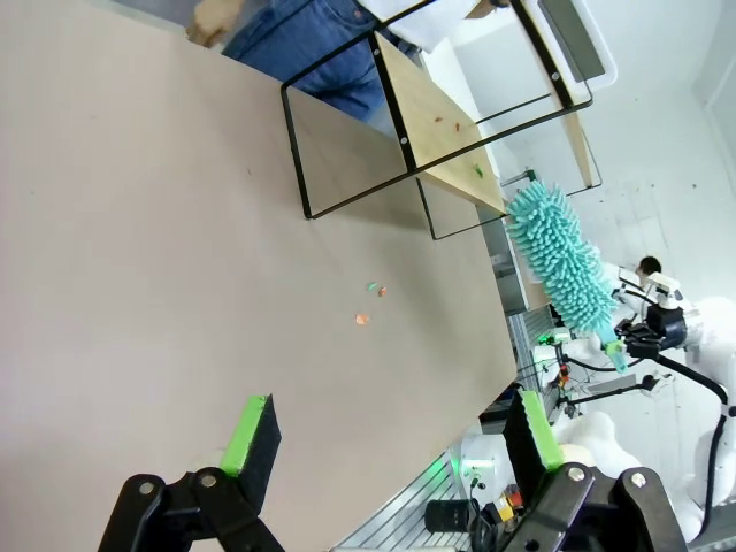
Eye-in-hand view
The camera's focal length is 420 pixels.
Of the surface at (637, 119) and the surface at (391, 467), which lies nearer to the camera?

The surface at (391, 467)

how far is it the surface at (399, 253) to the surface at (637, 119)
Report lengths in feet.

10.8ft

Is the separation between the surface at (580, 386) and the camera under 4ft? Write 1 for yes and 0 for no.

0

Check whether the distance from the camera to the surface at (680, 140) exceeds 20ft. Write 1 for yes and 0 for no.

0

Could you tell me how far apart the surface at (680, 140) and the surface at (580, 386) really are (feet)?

7.2ft

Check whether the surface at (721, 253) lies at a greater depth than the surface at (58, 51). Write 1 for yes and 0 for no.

1

